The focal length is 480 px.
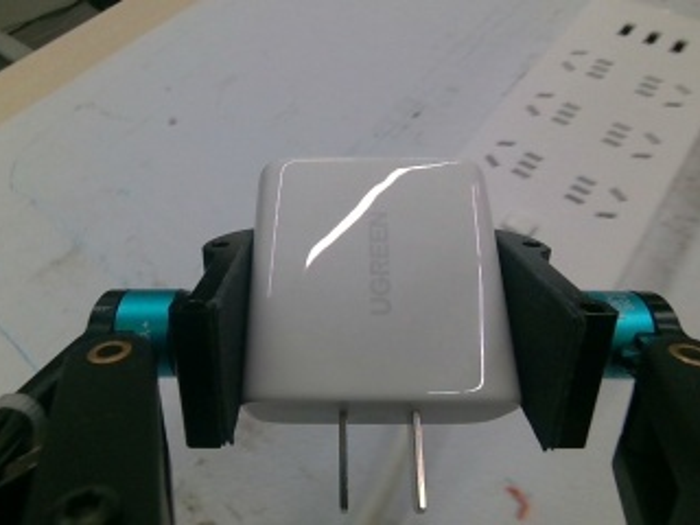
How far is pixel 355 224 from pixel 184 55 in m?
0.288

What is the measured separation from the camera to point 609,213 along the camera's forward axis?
20.9 cm

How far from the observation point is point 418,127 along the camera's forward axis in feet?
0.939

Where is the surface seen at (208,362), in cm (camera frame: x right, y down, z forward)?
(-2.3, 1.6, 7.7)

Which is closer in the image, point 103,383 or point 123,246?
point 103,383

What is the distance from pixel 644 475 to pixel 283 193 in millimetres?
85

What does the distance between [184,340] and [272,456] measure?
0.122m

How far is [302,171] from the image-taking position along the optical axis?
11.5 cm

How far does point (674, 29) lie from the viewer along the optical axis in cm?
28.6

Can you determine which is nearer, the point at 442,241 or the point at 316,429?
the point at 442,241

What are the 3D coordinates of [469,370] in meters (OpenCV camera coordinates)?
(0.022, 0.020, 0.089)

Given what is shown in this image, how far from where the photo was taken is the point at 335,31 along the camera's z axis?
34.6 cm

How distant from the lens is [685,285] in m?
0.225

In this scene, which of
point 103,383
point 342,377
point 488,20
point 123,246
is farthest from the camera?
point 488,20

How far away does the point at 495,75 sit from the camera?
0.317 m

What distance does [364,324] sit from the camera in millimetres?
92

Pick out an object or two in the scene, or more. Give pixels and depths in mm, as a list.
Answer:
- white charger [379, 287]: 95 mm

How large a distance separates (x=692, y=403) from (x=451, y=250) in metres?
0.048
